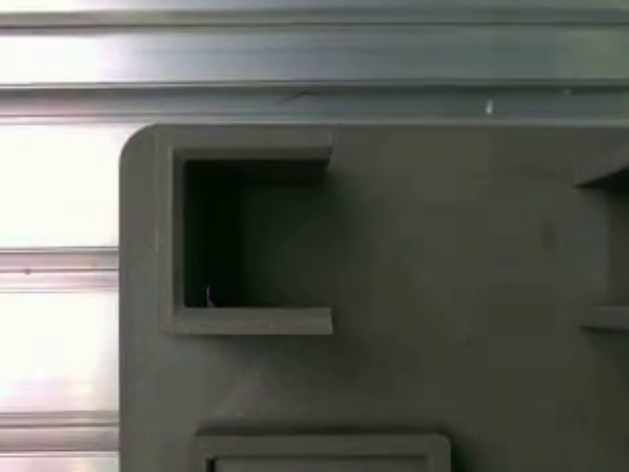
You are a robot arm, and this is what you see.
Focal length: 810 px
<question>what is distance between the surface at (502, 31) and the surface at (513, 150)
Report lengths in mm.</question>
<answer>32</answer>
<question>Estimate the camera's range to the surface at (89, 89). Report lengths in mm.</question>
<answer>200</answer>
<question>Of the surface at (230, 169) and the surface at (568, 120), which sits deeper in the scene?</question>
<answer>surface at (568, 120)</answer>
